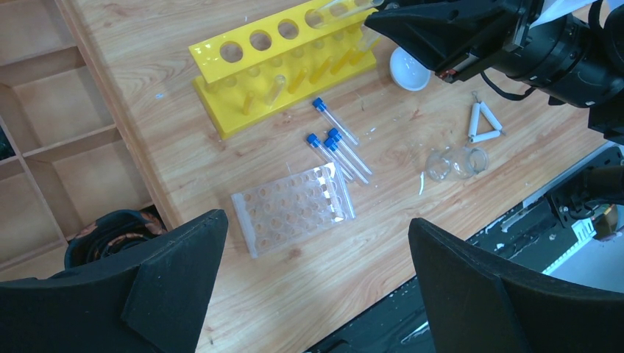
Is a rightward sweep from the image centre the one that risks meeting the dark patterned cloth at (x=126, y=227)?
no
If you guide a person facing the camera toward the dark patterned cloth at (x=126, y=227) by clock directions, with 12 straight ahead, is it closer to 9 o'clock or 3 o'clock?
3 o'clock
